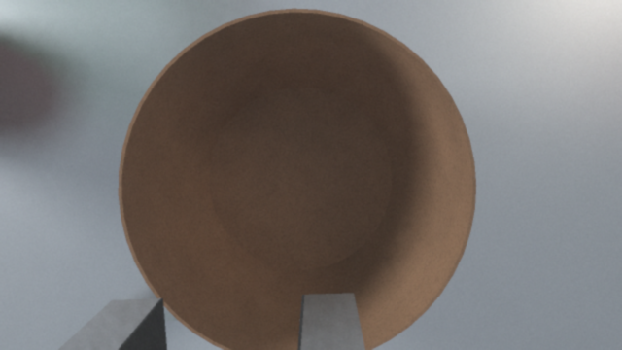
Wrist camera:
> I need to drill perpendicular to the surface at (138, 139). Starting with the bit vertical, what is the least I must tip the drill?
89°
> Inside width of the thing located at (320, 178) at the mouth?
0.145 m
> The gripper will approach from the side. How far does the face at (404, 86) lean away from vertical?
8°
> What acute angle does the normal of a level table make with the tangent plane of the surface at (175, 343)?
90°
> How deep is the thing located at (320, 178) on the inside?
0.084 m
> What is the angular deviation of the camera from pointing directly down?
2°
